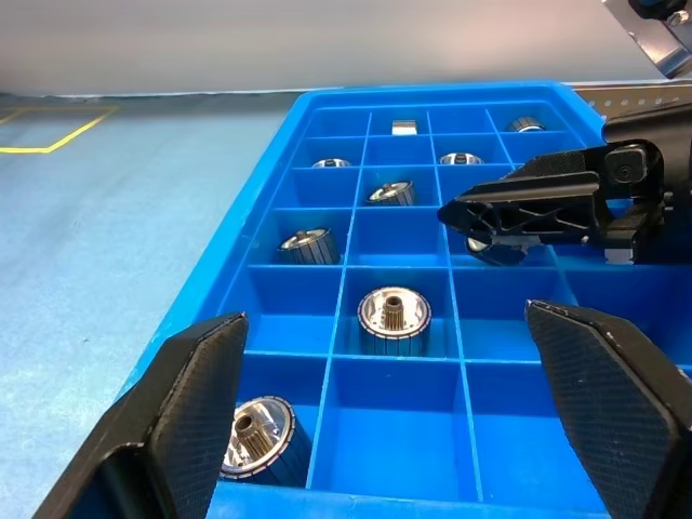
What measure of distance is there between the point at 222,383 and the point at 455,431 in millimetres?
121

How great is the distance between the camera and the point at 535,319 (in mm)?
102

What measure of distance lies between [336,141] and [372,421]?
0.696 ft

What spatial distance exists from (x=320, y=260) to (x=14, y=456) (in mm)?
174

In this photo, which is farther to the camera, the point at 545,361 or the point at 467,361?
the point at 467,361

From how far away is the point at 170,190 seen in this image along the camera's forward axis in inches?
15.14

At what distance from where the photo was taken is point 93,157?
1.496 feet

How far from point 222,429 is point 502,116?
34.6 centimetres

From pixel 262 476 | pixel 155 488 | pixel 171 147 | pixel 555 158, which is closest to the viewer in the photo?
pixel 155 488

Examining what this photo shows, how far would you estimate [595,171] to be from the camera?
175mm

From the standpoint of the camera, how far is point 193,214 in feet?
1.147

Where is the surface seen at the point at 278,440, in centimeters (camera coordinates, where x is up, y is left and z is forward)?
(-6.3, 2.5, 15.0)

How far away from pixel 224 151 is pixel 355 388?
33.7 cm

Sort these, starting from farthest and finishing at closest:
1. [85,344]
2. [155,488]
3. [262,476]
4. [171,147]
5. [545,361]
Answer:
[171,147]
[85,344]
[262,476]
[545,361]
[155,488]

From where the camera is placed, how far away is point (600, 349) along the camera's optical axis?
7.4 centimetres

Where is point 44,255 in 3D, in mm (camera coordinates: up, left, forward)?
(6, 235, 323)

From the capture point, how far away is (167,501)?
0.206 ft

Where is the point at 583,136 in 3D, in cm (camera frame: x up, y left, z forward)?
(8.5, -15.7, 28.2)

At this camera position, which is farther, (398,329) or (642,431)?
(398,329)

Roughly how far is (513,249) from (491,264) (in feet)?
0.061

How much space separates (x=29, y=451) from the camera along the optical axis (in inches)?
7.75

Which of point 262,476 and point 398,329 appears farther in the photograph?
point 398,329

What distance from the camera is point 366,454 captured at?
0.174 metres
